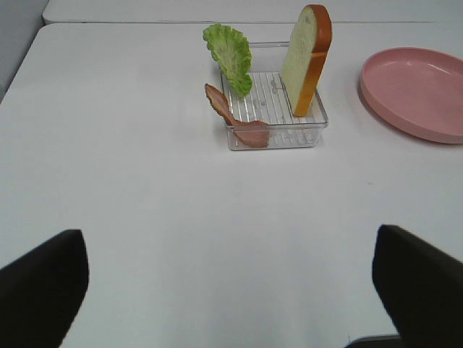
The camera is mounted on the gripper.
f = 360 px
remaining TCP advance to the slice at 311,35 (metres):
0.381
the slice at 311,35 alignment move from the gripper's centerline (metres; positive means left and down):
(-0.110, -0.055)
